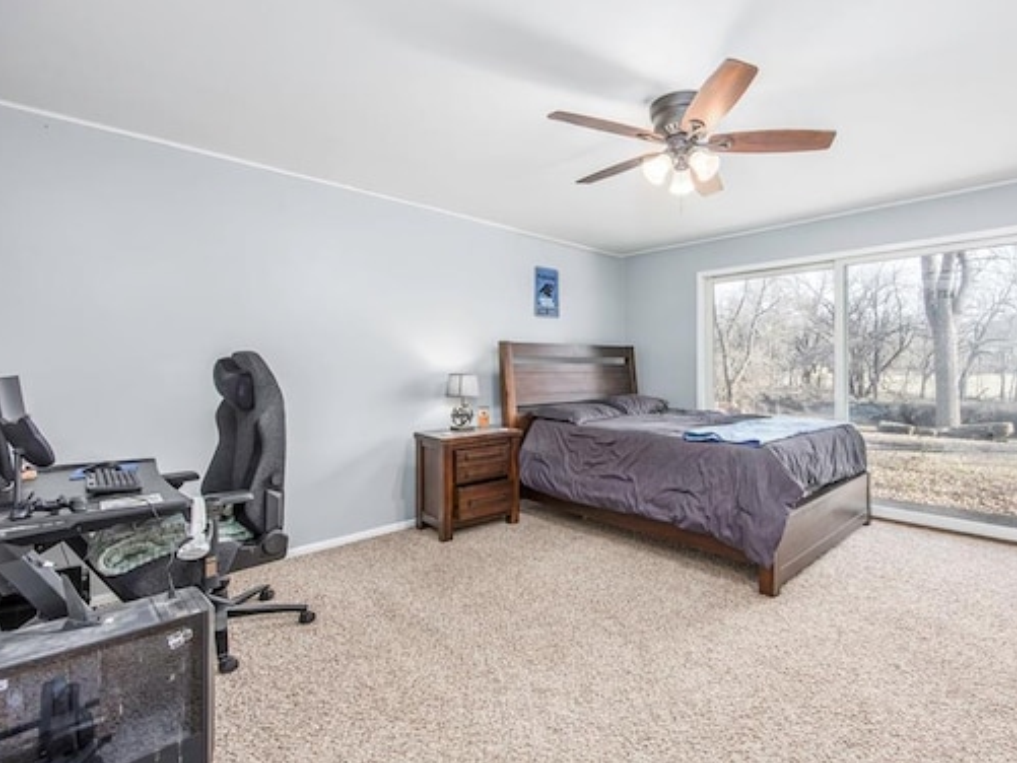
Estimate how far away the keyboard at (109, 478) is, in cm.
205.5
